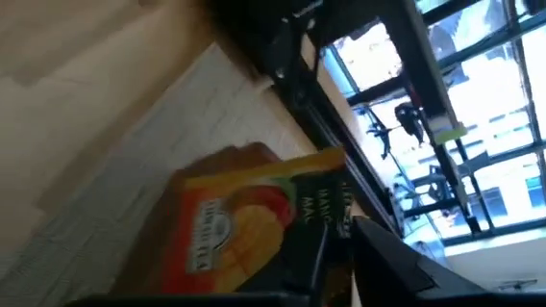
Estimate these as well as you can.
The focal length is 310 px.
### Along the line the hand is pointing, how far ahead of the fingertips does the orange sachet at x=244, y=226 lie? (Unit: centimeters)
1.2 cm

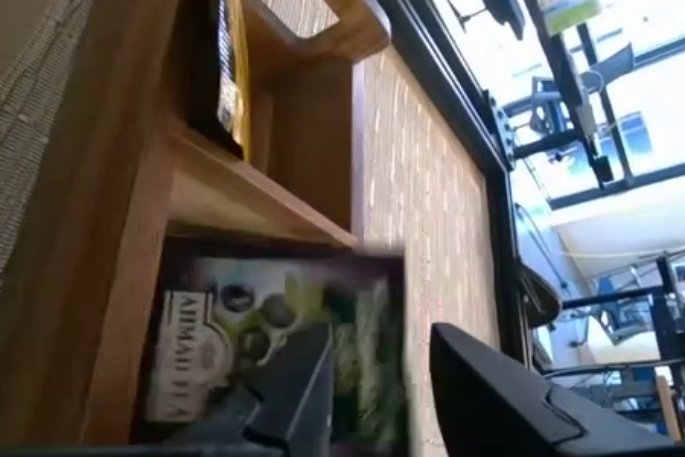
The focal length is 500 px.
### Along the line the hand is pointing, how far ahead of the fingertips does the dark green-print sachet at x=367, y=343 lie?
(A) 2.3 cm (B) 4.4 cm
A

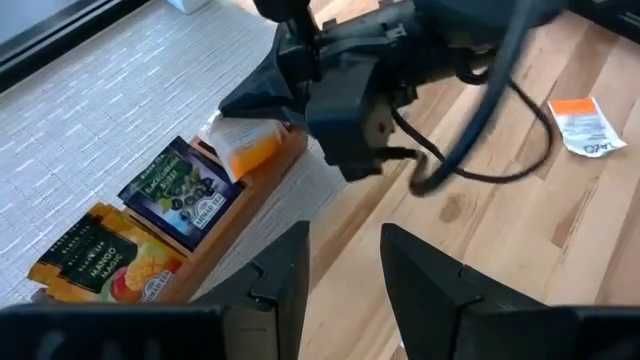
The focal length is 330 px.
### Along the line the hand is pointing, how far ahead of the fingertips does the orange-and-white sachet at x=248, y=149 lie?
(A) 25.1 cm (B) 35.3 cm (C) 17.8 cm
C

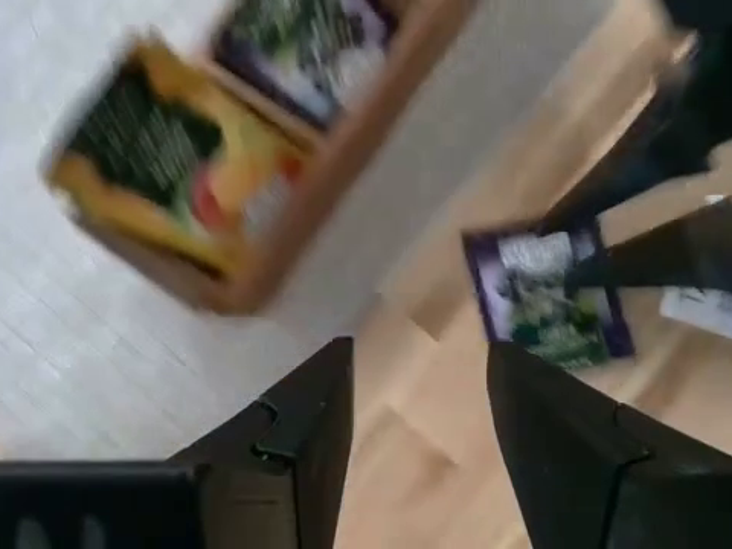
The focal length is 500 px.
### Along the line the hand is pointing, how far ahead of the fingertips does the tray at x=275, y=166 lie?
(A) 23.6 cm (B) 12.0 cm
B

